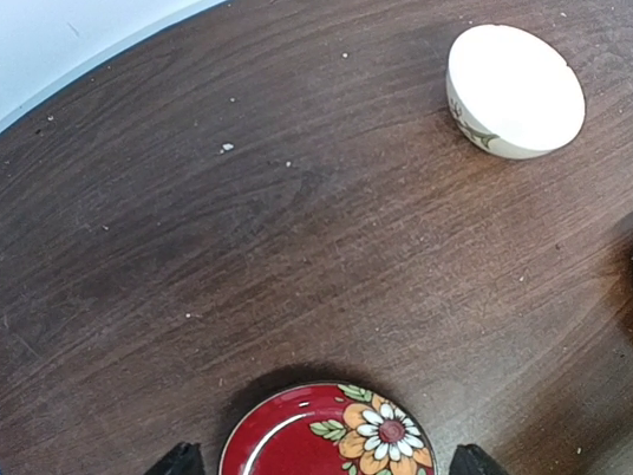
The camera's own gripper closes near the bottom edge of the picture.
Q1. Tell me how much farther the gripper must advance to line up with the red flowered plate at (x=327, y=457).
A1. 12.2 centimetres

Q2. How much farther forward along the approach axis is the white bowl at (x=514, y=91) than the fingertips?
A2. 22.4 centimetres

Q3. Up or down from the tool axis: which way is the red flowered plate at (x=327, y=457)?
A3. down

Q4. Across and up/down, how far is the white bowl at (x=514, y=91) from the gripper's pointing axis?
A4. right by 14.0 centimetres, up by 9.8 centimetres

